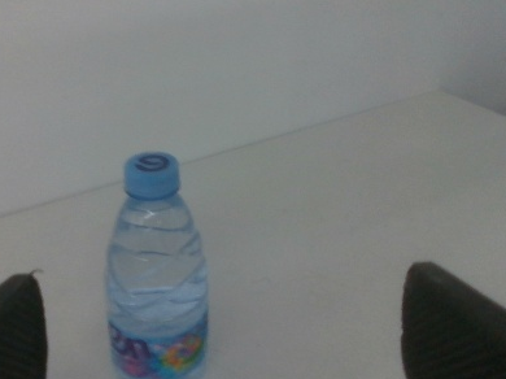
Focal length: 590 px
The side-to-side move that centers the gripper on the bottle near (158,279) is 3.0 centimetres to the left.
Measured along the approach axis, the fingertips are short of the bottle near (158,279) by 18.6 centimetres.
